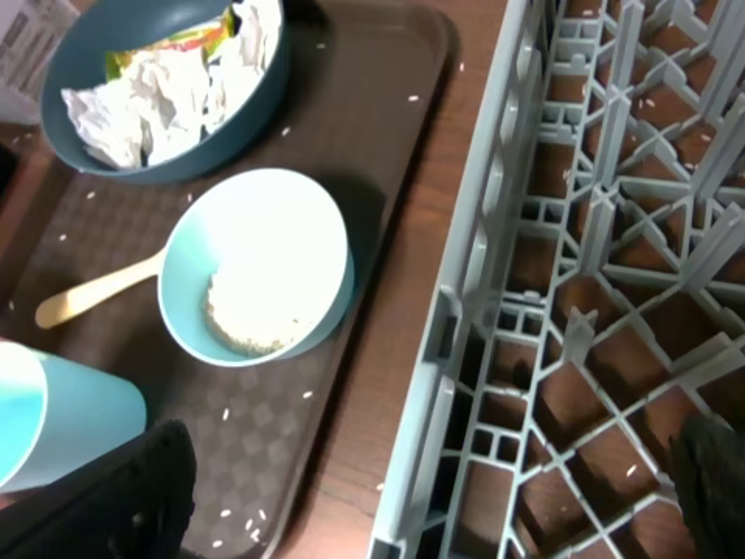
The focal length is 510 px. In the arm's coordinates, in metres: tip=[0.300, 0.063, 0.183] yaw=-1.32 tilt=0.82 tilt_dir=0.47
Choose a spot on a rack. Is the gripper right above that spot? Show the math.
Rack: at (677, 233)
Where the gripper would land: (503, 467)
Gap right in the image ≈ 0.103 m
Gap up in the image ≈ 0.122 m
Image right, in the arm's axes = (cos(yaw), sin(yaw)) = (cos(-1.32), sin(-1.32)) = (0.248, -0.969)
Image up, in the arm's axes = (-sin(yaw), cos(yaw)) = (0.969, 0.248)
Move = gap right × image right + gap up × image up = 0.103 × (0.248, -0.969) + 0.122 × (0.969, 0.248) = (0.144, -0.070) m
Target = tip + move = (0.300, 0.063) + (0.144, -0.070) = (0.444, -0.007) m
Length of the move = √(0.144² + (-0.070)²) = 0.160 m
Lined up (within 0.02 m)? 0.160 ≥ 0.02, so no
